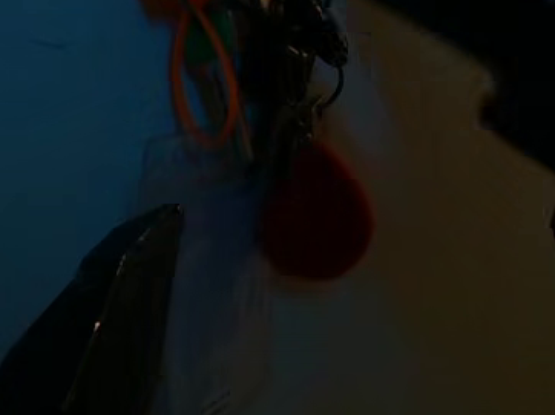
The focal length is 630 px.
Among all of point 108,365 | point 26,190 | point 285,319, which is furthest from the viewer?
point 285,319

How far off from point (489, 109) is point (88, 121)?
0.098 meters

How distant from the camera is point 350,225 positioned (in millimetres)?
214

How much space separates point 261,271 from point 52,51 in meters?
0.091

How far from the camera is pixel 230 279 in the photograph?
196 mm

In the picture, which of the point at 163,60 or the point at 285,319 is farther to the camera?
the point at 285,319

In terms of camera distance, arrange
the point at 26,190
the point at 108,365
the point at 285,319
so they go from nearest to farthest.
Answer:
the point at 108,365 → the point at 26,190 → the point at 285,319

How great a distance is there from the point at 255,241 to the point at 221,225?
0.046ft

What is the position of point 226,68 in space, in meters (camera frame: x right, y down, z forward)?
(-0.014, -0.040, 0.176)

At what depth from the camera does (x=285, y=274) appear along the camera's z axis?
0.208m

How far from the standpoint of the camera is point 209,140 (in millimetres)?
179

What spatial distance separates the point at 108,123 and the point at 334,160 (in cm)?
7.4

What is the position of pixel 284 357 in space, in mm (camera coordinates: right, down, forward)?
(3, 50, 216)

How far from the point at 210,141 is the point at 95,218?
38 mm

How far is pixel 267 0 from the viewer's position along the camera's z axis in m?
0.170

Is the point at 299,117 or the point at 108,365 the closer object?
the point at 108,365

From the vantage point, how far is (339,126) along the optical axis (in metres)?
0.204

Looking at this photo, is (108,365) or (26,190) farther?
(26,190)

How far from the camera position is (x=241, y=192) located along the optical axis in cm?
19.0

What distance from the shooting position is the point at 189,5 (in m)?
0.166

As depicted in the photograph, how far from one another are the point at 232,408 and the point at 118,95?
10.6cm

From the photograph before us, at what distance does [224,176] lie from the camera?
7.29 inches

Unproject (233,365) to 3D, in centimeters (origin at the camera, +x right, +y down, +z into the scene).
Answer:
(-1.3, 5.0, 20.4)
